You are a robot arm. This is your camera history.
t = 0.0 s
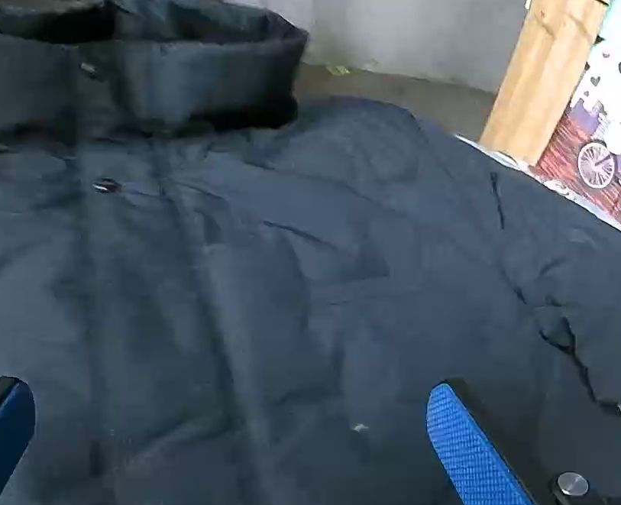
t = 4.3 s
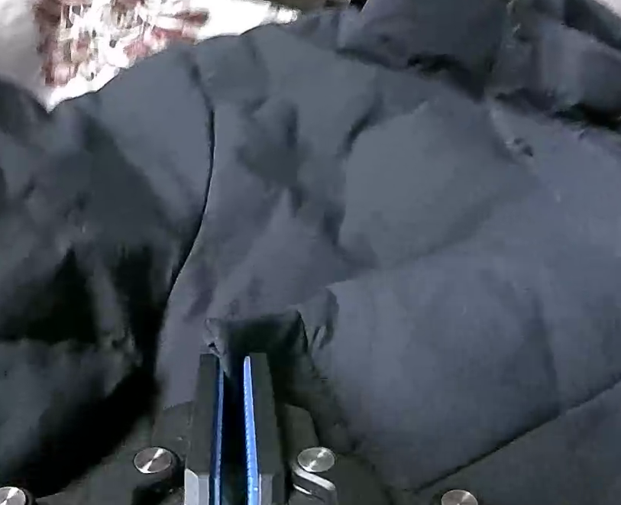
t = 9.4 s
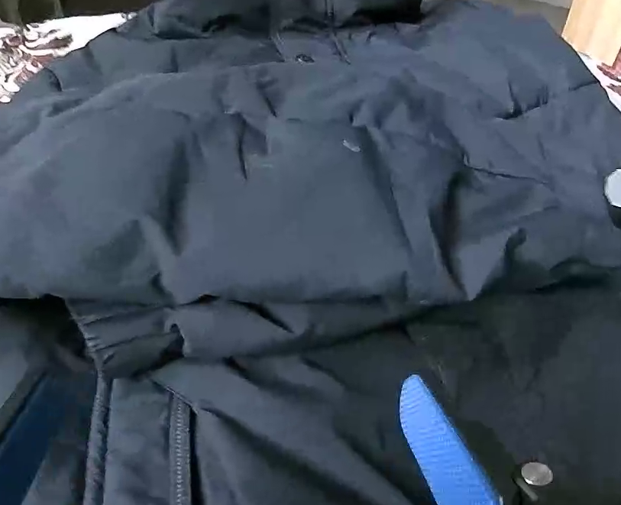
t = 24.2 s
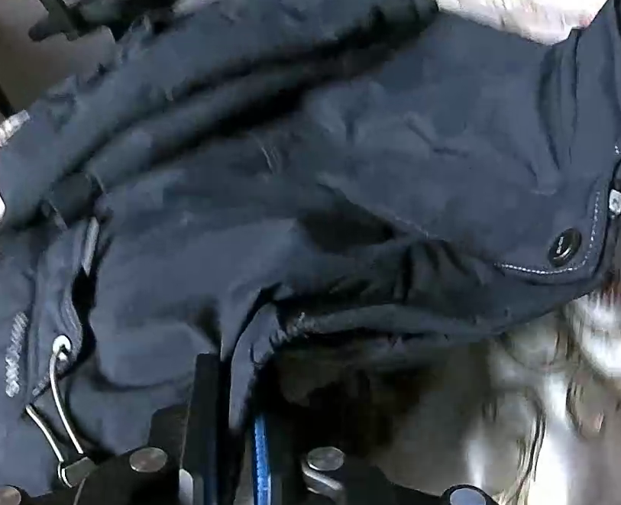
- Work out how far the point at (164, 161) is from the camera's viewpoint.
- 0.326 metres from the camera.
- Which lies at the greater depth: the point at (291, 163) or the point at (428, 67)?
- It's the point at (428, 67).
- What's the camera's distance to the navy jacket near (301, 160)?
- 0.322 metres or so.
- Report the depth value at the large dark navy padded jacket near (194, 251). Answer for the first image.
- Depth: 0.233 metres.
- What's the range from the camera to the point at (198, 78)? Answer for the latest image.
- 0.343 metres, roughly.
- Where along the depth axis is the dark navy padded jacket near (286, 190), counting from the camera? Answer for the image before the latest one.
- Its depth is about 0.209 metres.
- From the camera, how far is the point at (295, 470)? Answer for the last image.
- That's 0.080 metres.
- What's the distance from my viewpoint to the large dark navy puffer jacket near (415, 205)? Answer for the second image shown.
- The camera is 0.202 metres from the large dark navy puffer jacket near (415, 205).
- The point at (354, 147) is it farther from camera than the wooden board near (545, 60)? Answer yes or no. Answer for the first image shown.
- No.
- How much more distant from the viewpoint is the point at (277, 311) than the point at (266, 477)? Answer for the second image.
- The gap is 0.082 metres.
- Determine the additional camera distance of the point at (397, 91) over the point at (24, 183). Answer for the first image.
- I'd say 1.675 metres.
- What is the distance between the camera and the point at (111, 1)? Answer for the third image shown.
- Roughly 1.468 metres.
